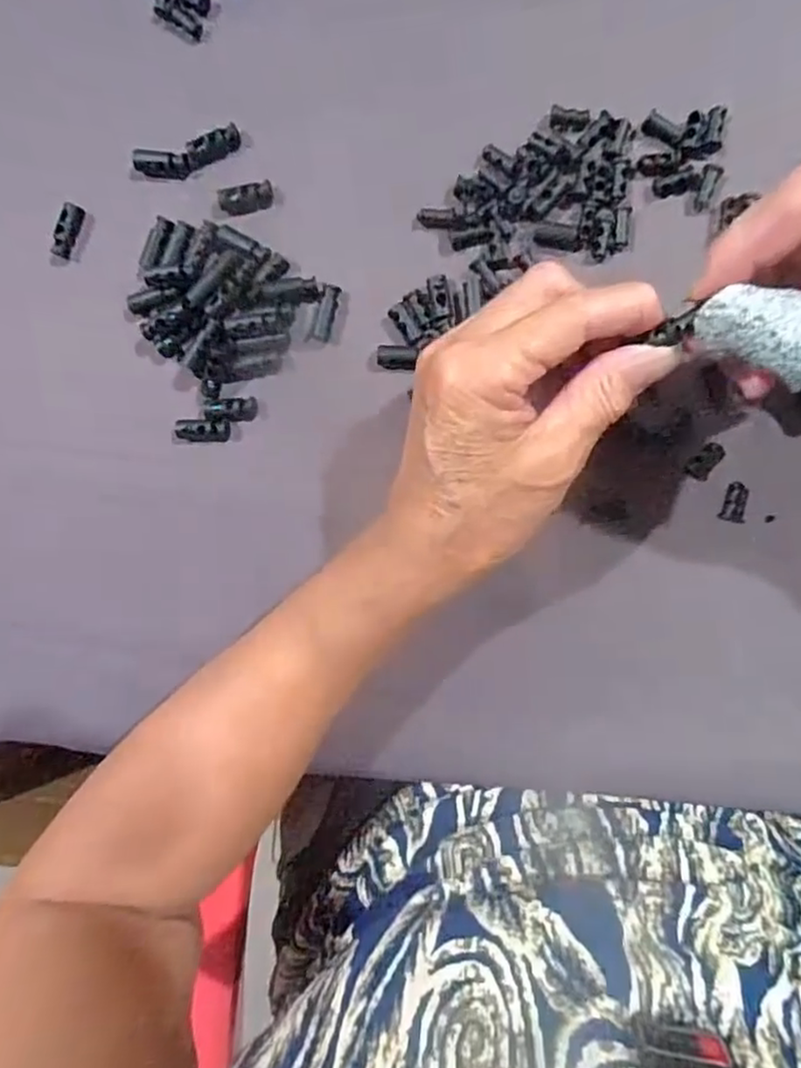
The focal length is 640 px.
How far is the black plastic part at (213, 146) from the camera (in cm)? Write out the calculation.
Opposite edges: (188, 156), (241, 134)
True size ≈ 2.6 cm
Size in the image = √((241 − 188)² + (156 − 134)²) = 57 px
Distance from the camera = focal length × true size / size in the image = 640 × 2.6 / 57 = 29.2 cm
